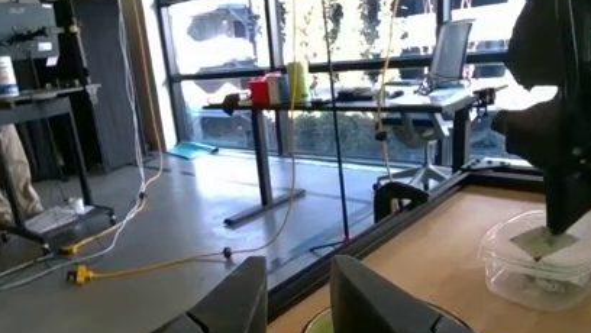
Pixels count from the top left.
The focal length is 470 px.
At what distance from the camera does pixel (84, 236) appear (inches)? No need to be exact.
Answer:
119 inches
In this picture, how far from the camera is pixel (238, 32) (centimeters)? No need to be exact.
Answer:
456 centimeters
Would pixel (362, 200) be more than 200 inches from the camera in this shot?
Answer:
no
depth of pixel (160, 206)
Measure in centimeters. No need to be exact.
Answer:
357 centimeters
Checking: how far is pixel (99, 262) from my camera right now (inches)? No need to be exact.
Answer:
105 inches
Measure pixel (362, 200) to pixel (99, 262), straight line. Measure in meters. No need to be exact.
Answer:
1.72 meters
